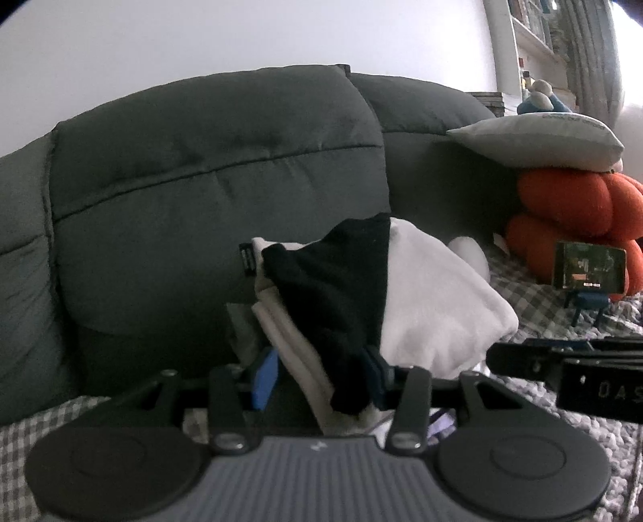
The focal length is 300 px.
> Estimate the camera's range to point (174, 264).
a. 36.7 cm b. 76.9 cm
a
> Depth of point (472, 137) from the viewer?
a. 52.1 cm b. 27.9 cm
a
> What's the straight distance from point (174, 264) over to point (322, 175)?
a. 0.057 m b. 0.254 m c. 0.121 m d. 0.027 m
b
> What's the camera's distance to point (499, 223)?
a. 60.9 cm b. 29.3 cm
a
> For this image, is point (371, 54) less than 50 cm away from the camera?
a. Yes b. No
b
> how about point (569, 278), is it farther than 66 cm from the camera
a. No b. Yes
a
